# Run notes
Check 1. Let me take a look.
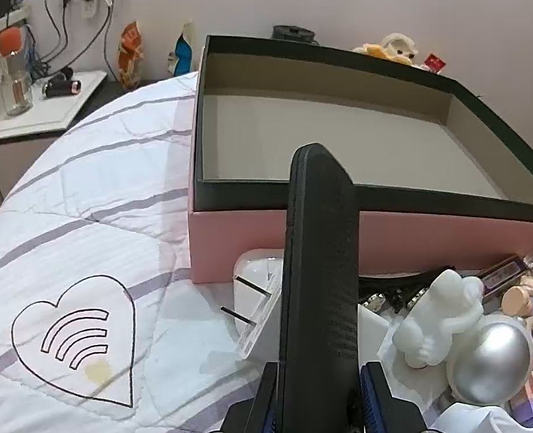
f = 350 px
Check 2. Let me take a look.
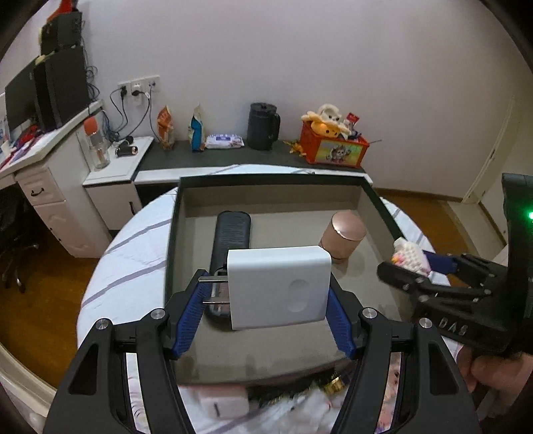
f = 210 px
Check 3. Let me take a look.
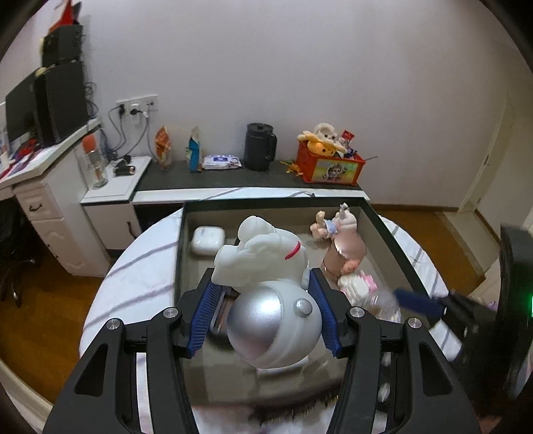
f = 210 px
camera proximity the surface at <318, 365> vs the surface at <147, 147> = surface at <318, 365>
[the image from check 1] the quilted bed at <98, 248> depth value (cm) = 17.2
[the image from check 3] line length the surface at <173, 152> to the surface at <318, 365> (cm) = 113.0
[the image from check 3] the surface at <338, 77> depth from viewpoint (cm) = 84.7
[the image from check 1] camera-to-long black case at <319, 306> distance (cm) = 9.3
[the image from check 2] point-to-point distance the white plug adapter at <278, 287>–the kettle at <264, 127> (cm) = 93.6
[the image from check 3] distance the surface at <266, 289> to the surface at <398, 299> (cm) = 15.5
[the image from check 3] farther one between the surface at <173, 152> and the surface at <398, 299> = surface at <173, 152>
